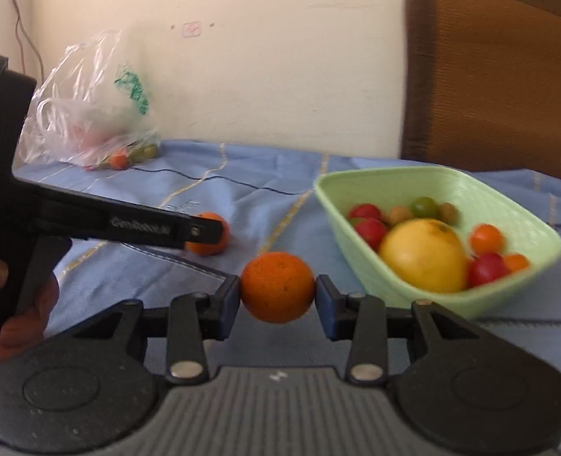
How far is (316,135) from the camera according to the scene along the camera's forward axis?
16.75 inches

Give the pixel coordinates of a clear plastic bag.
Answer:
(90, 119)

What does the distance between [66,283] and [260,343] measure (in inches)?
6.97

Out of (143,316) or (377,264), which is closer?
(143,316)

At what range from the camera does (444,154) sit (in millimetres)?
350

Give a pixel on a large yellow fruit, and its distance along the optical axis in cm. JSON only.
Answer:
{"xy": [424, 256], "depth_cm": 16.5}

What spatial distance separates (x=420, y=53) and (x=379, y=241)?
0.253 m

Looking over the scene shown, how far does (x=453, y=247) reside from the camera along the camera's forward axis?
0.164 metres

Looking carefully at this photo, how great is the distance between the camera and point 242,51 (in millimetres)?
392

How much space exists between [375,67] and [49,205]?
1.257 ft

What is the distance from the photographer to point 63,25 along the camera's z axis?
45.8 centimetres

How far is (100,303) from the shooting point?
0.201 m

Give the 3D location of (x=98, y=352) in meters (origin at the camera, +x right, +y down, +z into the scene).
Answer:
(-0.042, 0.029, 0.057)

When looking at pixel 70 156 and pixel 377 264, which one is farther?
pixel 70 156

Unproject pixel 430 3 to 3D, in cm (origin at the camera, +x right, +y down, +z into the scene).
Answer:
(17.6, -25.5, 25.0)

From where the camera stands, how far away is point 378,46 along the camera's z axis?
1.071 feet

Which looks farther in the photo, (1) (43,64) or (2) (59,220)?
(1) (43,64)

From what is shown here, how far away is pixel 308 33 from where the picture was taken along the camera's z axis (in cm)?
34.8

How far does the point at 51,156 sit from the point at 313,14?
557 millimetres
